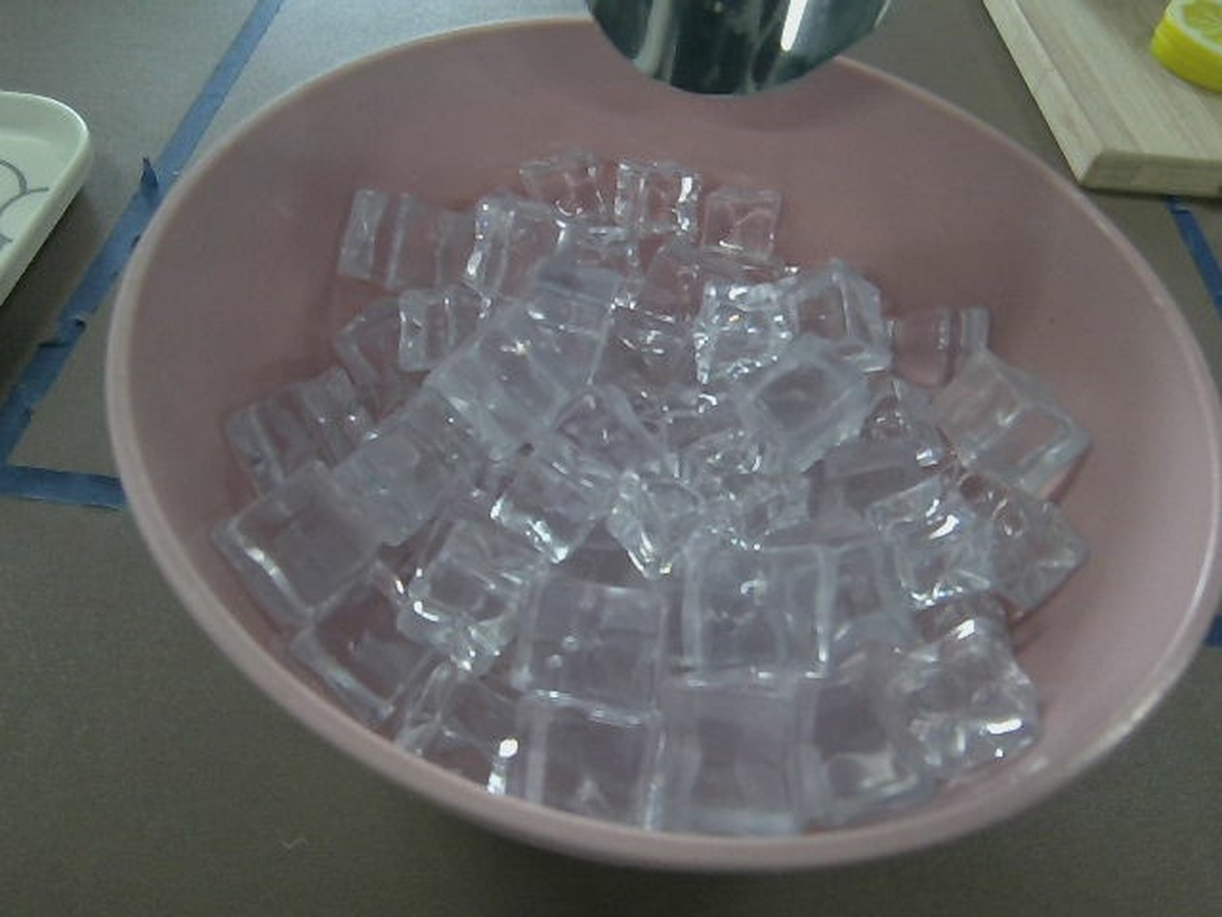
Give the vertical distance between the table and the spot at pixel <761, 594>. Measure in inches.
2.7 inches
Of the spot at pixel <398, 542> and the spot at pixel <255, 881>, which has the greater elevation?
The spot at pixel <398, 542>
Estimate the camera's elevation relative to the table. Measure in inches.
8.2 inches
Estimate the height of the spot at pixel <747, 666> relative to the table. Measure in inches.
2.7 inches
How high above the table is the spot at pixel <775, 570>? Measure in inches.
2.8 inches
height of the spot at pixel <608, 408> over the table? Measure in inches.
2.4 inches
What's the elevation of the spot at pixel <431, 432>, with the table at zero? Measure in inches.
2.3 inches
